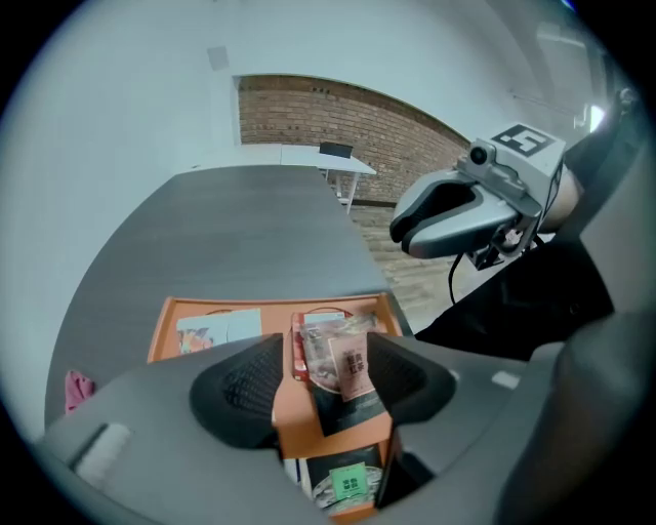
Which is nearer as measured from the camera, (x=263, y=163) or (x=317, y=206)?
(x=317, y=206)

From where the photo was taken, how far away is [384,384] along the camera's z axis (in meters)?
0.07

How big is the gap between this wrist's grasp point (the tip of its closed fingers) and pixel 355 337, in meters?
0.03

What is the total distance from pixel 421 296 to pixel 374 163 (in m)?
1.47

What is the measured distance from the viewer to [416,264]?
1.39 meters

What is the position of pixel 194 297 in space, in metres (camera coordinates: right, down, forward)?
(-0.213, 0.061, 0.207)

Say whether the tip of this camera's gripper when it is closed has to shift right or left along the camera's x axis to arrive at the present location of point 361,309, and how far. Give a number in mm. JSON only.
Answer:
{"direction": "right", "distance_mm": 30}

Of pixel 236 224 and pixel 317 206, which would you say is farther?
pixel 317 206

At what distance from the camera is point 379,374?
7.4 cm

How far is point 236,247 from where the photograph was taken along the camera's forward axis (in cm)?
29.2

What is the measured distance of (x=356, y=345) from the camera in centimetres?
12.5

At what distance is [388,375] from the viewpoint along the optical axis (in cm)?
6.5

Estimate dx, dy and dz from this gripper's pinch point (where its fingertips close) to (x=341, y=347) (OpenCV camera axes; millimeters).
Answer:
(6, 19, 11)

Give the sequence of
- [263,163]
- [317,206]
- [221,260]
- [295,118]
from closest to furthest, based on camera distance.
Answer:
[221,260]
[317,206]
[263,163]
[295,118]

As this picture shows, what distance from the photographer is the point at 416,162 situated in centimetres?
159.8

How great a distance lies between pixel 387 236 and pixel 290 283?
5.139ft

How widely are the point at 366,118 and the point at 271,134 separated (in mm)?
919

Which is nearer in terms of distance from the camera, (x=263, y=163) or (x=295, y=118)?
(x=263, y=163)

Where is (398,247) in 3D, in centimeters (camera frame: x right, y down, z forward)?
(75.3, -13.6, 151.1)

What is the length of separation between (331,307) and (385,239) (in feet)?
5.14

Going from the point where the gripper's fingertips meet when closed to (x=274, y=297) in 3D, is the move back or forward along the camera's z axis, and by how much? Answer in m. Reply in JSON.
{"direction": "forward", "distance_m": 0.123}

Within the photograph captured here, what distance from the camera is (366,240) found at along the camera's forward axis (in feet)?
4.93

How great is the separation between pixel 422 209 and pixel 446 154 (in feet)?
8.27

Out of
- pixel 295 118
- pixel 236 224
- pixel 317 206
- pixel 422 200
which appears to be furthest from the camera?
pixel 295 118

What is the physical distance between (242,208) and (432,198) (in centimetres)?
43.2

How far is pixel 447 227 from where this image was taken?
0.09 meters

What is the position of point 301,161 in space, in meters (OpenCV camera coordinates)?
(-0.128, -0.553, 0.775)
